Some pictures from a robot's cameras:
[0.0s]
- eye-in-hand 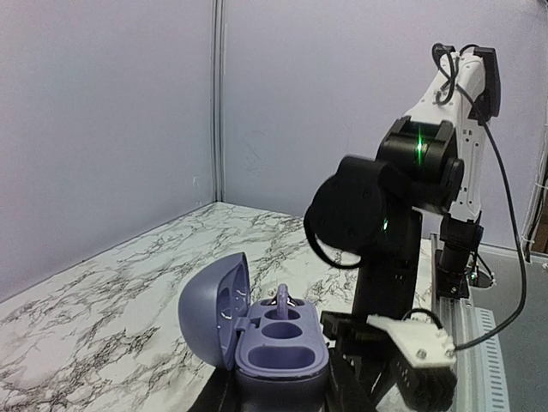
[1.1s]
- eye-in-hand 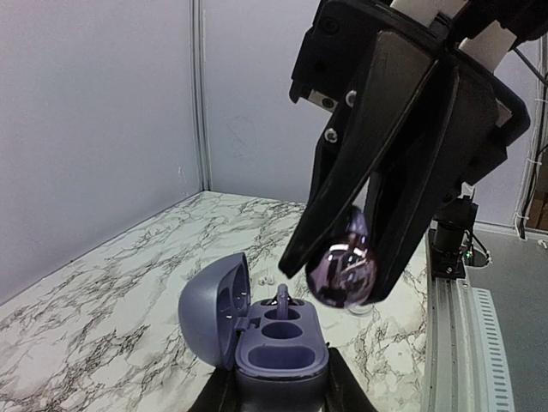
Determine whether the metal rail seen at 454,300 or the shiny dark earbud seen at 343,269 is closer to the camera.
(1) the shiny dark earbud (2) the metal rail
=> (1) the shiny dark earbud
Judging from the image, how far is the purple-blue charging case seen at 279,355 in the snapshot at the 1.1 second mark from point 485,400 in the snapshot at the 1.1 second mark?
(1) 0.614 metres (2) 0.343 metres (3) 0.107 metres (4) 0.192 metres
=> (2) 0.343 metres
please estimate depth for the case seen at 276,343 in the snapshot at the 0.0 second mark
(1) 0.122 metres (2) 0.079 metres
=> (2) 0.079 metres
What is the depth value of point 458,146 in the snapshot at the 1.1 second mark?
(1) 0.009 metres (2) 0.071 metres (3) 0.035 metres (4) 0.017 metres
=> (2) 0.071 metres
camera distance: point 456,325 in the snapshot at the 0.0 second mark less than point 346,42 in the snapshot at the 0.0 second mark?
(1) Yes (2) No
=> (1) Yes
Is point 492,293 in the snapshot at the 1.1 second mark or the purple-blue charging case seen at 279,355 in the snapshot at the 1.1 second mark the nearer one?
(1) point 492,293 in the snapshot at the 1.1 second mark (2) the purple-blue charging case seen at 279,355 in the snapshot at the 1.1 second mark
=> (2) the purple-blue charging case seen at 279,355 in the snapshot at the 1.1 second mark
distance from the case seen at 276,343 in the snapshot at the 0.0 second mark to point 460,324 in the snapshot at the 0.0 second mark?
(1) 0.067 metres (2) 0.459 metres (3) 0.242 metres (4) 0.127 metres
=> (2) 0.459 metres
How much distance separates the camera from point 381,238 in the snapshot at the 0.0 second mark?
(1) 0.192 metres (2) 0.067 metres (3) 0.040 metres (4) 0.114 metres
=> (1) 0.192 metres
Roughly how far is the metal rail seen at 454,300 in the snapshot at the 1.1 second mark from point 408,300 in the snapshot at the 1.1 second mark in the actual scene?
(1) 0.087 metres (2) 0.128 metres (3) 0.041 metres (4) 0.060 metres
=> (1) 0.087 metres
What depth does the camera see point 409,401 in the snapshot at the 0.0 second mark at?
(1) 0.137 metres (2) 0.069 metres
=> (1) 0.137 metres
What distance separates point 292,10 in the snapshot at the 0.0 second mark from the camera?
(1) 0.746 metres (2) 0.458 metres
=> (1) 0.746 metres
